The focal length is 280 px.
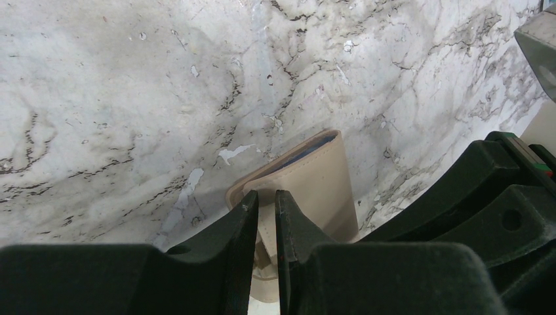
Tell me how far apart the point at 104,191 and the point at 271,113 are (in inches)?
3.44

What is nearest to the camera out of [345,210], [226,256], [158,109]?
[226,256]

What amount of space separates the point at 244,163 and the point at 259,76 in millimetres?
47

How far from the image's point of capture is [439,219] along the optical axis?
0.426ft

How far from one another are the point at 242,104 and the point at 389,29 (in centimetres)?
12.1

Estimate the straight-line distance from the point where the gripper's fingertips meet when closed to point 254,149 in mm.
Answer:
27

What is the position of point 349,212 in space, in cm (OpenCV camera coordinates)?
(4.8, 3.5, 19.7)

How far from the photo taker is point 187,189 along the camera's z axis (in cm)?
13.9

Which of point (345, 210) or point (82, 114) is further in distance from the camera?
point (345, 210)

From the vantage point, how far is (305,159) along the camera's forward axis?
15.8 cm

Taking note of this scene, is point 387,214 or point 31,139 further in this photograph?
point 387,214

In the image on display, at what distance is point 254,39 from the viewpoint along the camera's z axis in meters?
0.137

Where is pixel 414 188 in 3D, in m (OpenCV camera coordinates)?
(0.135, 0.028, 0.287)

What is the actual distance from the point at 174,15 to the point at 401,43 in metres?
0.162

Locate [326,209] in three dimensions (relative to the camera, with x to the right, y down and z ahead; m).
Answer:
(0.028, 0.030, 0.177)

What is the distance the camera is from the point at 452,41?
24.6cm

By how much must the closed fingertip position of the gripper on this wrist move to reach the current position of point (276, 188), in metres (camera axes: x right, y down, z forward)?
(0.005, -0.004, 0.003)

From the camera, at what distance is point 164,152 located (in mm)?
127

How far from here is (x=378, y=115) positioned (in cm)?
21.4

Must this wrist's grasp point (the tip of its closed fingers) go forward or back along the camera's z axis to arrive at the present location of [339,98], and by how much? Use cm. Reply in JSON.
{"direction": "forward", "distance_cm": 3.5}

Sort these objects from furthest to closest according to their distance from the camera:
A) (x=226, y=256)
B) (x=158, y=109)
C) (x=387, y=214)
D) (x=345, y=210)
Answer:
(x=387, y=214), (x=345, y=210), (x=158, y=109), (x=226, y=256)

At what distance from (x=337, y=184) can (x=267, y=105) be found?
66 millimetres

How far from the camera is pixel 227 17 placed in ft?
0.413

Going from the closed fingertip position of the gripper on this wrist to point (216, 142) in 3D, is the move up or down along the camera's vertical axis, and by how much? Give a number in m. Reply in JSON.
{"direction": "up", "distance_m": 0.028}

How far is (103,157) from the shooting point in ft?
0.372

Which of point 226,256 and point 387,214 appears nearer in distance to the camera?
point 226,256

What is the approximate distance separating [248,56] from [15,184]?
106 millimetres
